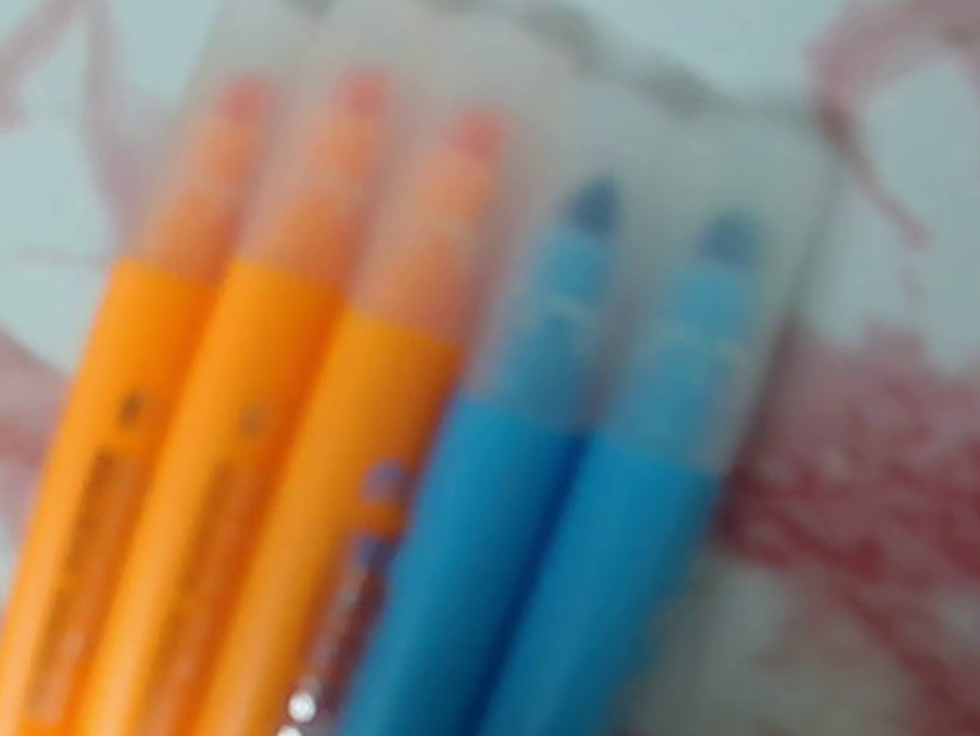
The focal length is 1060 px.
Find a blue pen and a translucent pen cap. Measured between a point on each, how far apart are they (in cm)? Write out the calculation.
Blue pen: at (504, 452), depth ≈ 10.6 cm
Translucent pen cap: at (366, 79), depth ≈ 12.2 cm
Gap in the image plane ≈ 4.7 cm
Depth gap = 12.2 − 10.6 = 1.6 cm
Straight-line distance = √(gap in the image plane² + depth gap²) = √(4.7² + 1.6²) = 5.0 cm
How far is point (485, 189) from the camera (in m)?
0.114
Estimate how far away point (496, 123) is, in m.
0.117
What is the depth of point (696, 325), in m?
0.106
